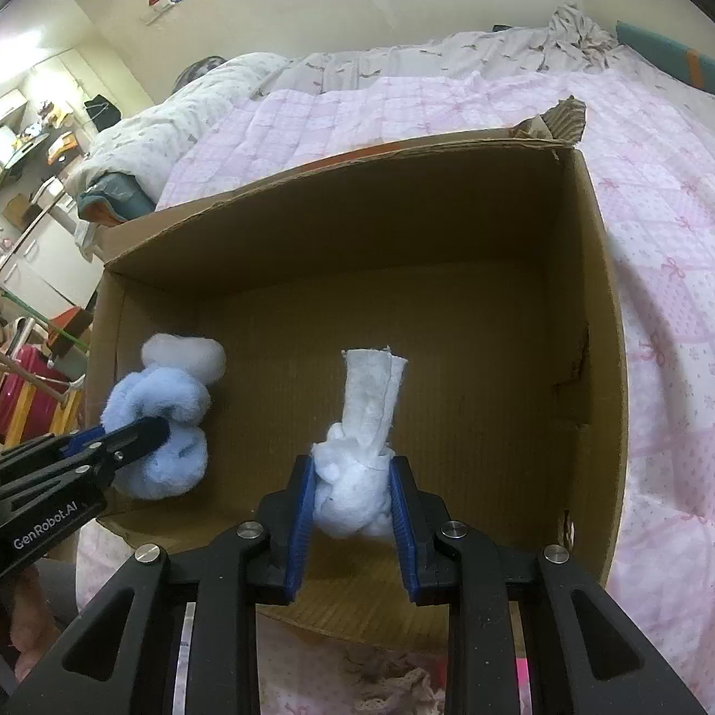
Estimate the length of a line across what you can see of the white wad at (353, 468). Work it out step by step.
Real size ≈ 6.5 cm
Opposite edges: (348, 536), (363, 348)
Size in pixels = sqrt((363 - 348)^2 + (536 - 348)^2) = 189 px
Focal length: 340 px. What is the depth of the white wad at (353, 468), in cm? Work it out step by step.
Distance = focal length * real size / size in pixels = 340 * 6.5 / 189 = 11.7 cm
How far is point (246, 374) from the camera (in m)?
0.246
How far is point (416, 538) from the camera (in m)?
0.076
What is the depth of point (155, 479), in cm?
16.1
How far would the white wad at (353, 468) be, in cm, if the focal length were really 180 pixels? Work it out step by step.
Distance = focal length * real size / size in pixels = 180 * 6.5 / 189 = 6.2 cm
